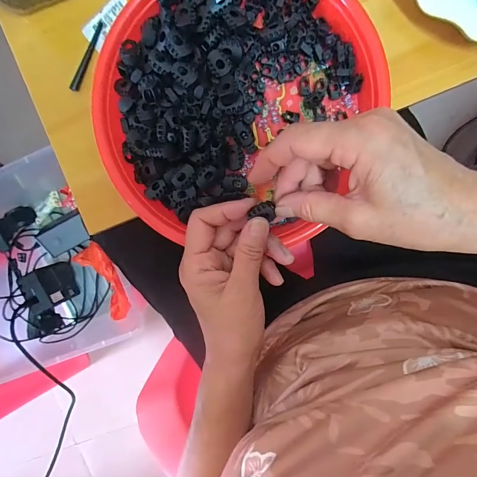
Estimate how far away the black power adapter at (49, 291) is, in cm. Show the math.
Edge pixels: (22, 295), (75, 275)
True size ≈ 10.4 cm
Size in pixels = √((75 - 22)² + (295 - 275)²) = 57 px
Focal length ≈ 320 px
Depth = focal length · true size / size in pixels = 320 · 10.4 / 57 = 58.4 cm
